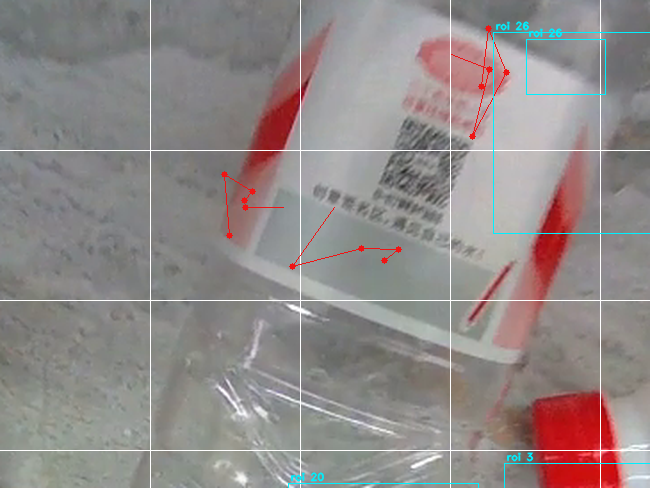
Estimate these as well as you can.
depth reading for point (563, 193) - 0.113 m
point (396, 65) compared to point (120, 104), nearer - Point (396, 65)
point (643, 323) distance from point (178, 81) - 0.130 m
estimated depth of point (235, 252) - 0.118 m
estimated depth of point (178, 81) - 0.172 m
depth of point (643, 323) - 0.170 m
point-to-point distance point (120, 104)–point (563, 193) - 0.110 m
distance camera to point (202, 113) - 0.172 m
